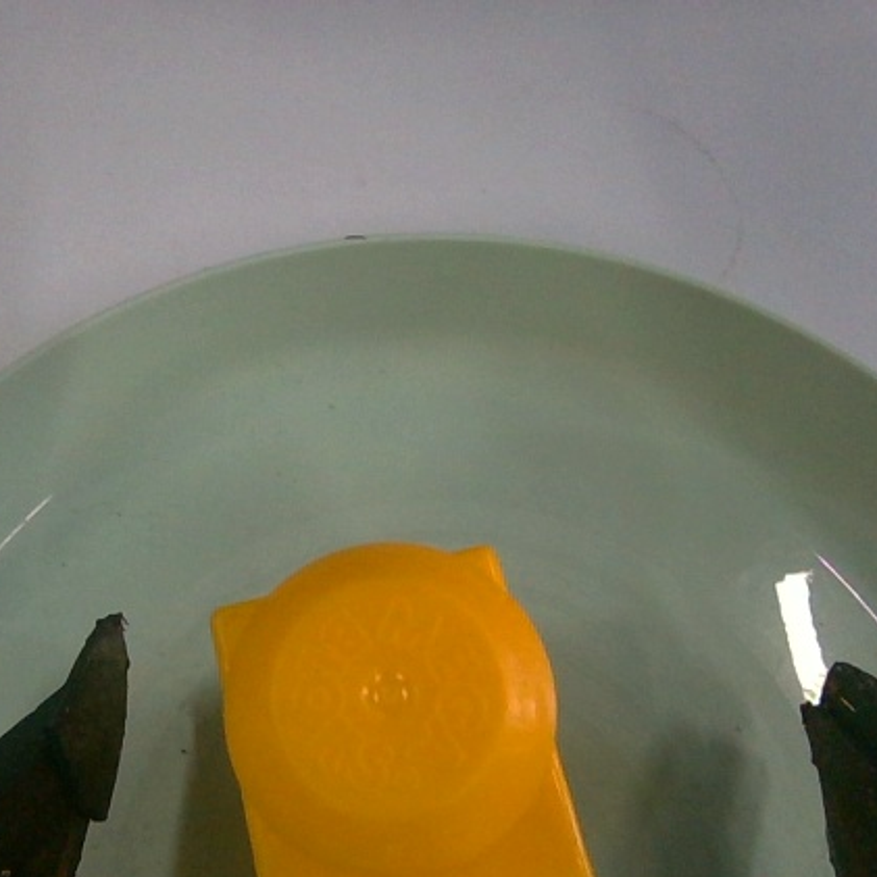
Toward the yellow block at (421, 859): must the green plate at (663, 457) shift left or right in the frame?
left
In the image, is the yellow block at (421, 859) down or up with respect to the green plate at (663, 457)?
down
So to get the yellow block at (421, 859) to the green plate at (663, 457), are we moving it closer to the camera or farther from the camera?
farther
